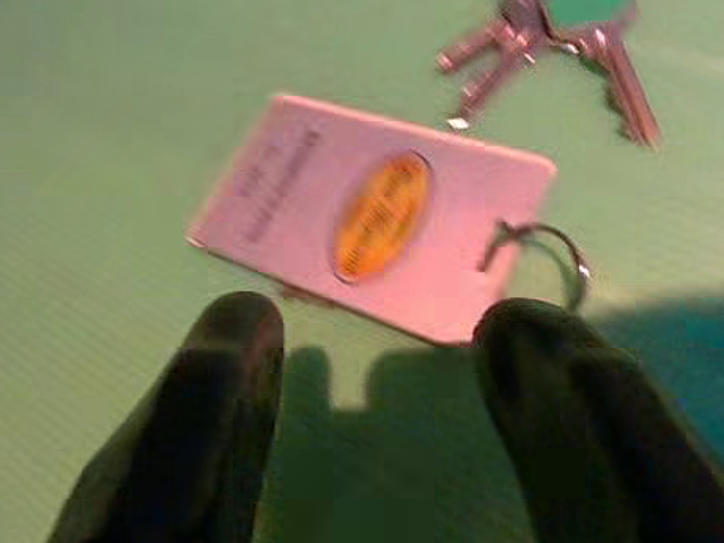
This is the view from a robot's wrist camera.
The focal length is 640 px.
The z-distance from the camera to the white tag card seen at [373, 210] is 0.150 m.
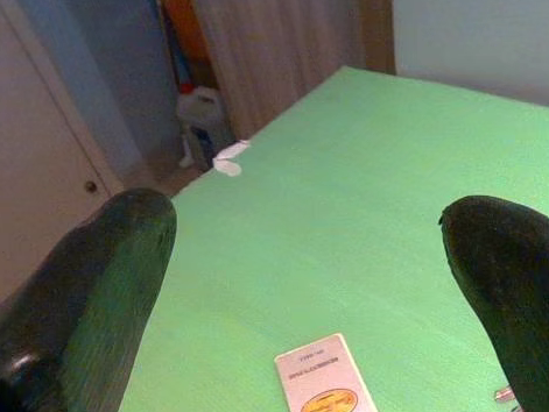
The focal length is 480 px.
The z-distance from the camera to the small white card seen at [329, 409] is 0.305 m.
